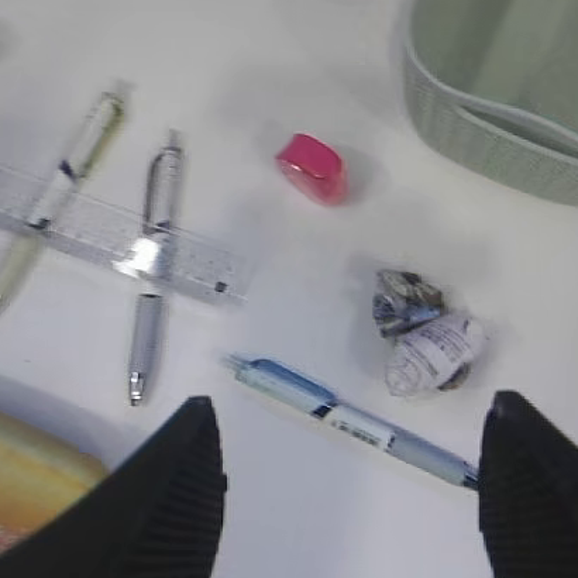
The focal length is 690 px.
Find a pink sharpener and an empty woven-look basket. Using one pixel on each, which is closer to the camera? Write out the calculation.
Pink sharpener: at (310, 168), depth ≈ 34.7 cm
Empty woven-look basket: at (533, 140), depth ≈ 30.6 cm
Compare the depths: 30.6 < 34.7
Answer: empty woven-look basket
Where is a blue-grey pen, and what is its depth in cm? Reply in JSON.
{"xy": [350, 422], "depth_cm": 33.9}
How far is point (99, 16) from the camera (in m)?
0.409
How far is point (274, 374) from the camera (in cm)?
34.6
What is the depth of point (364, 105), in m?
0.395
